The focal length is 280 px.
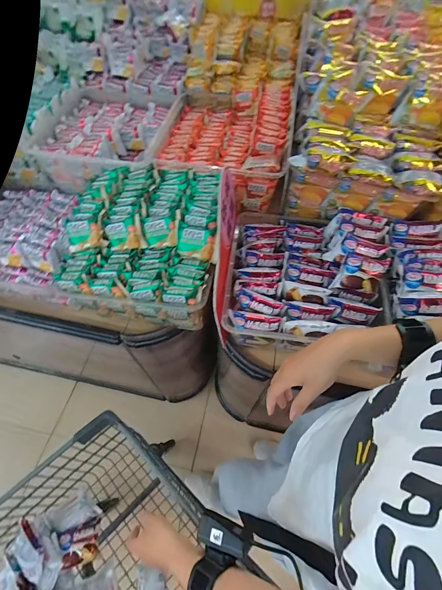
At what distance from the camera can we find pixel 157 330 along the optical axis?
2.075 feet

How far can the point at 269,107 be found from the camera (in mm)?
645

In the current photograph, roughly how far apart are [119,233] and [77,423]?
0.927 metres

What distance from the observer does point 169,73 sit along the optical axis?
76.6 cm

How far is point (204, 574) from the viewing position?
0.337 metres

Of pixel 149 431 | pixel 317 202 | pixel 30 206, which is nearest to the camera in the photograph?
pixel 317 202

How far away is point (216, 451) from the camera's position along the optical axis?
112.8cm

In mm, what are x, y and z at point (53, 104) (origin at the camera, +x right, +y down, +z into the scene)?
(-409, -466, 685)

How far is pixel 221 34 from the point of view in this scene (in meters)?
0.697

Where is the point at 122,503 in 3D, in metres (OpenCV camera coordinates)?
(-0.245, 0.517, 0.694)

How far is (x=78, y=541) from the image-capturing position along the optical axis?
620mm

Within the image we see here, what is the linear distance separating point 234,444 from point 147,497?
0.499 meters

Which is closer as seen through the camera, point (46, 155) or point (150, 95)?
point (46, 155)

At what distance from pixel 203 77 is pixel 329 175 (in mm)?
440

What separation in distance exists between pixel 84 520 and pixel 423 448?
30.36 inches

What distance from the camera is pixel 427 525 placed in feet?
0.500

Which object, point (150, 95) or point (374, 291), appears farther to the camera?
point (150, 95)

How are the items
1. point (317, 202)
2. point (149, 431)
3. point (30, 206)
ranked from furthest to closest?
point (149, 431)
point (30, 206)
point (317, 202)

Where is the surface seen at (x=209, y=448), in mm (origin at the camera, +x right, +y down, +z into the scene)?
(-47, 619, 1131)

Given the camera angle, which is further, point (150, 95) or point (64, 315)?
point (150, 95)

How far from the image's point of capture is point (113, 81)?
0.736 meters

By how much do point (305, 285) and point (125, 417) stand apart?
37.20 inches

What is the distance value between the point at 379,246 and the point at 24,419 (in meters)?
1.422
